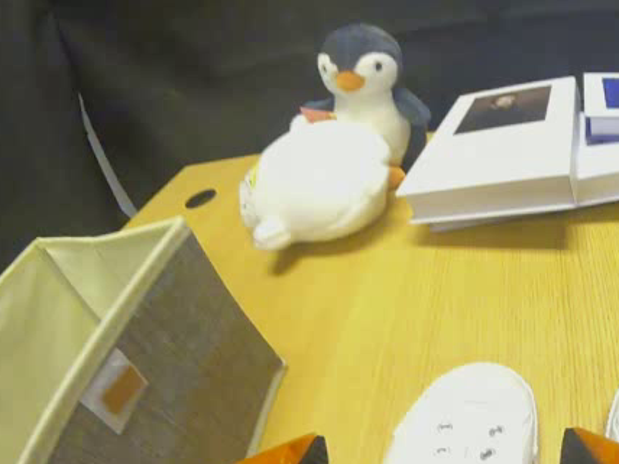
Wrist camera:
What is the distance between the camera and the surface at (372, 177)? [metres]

Looks like 0.495 metres.

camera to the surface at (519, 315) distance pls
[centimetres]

The surface at (519, 315) sits about 35.0 centimetres away.

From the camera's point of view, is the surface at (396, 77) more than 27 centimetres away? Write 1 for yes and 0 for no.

1

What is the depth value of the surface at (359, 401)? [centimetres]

Close to 34.4 centimetres.

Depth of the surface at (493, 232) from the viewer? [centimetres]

About 44.9 centimetres.

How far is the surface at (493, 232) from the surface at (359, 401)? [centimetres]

About 23.7 centimetres.

